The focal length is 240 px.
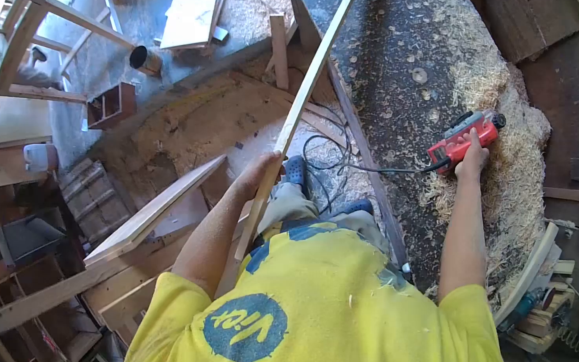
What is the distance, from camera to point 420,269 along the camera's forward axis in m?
0.615

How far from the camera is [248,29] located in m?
1.005

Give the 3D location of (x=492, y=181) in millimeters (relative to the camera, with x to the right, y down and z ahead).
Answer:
(609, 17, 538)

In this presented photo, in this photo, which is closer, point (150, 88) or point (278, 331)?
point (278, 331)

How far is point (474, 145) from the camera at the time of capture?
41.0cm

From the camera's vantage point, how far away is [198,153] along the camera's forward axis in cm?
146.5

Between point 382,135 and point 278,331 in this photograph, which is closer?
point 278,331

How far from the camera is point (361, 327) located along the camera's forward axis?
0.190 m

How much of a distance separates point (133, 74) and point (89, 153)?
0.732 metres

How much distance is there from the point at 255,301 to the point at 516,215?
0.851 meters

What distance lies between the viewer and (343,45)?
0.597m

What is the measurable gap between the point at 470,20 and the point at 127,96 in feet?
5.470

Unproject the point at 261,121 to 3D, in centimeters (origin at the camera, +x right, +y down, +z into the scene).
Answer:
(-16.7, -34.6, 138.5)

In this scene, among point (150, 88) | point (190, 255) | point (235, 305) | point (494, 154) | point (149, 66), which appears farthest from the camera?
point (150, 88)

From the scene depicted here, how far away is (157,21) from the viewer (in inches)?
40.53

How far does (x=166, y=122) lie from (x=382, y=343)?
159.9 cm

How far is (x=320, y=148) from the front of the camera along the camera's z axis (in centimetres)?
133.9

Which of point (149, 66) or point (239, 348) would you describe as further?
point (149, 66)

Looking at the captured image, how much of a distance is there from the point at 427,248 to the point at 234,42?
119.3 cm

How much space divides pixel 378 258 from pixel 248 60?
1.239 meters

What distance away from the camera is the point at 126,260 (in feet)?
1.670

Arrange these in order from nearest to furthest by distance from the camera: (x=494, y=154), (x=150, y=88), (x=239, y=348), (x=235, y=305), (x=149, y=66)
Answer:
(x=239, y=348), (x=235, y=305), (x=494, y=154), (x=149, y=66), (x=150, y=88)

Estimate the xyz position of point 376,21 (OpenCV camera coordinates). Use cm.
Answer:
(25.6, -48.0, 57.5)
